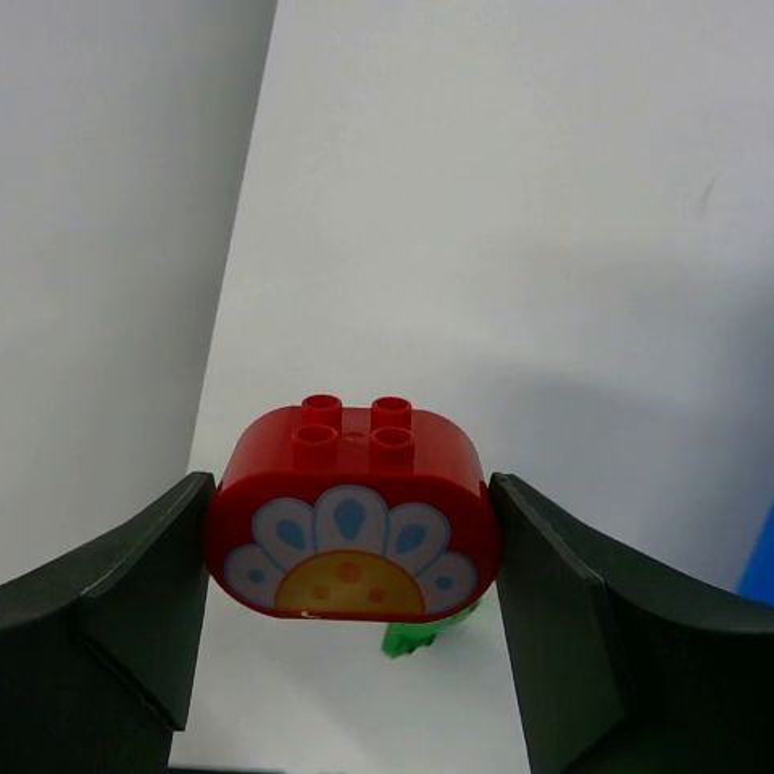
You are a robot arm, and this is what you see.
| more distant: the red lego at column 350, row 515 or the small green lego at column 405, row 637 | small green lego |
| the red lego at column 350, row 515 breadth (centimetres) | 5.6 |
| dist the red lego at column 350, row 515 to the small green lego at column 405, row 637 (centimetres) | 23.1 |
